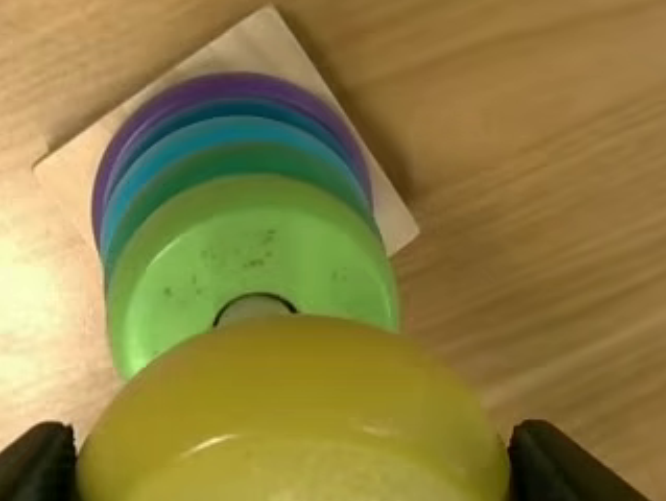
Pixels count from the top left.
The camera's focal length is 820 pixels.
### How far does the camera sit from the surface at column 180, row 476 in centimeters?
8 centimetres

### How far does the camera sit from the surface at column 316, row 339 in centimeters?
8 centimetres

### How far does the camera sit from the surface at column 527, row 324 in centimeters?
29 centimetres

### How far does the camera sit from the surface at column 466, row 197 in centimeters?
27 centimetres

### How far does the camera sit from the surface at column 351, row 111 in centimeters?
26 centimetres

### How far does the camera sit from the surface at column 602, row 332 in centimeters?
30 centimetres

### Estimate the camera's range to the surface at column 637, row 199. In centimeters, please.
28 centimetres

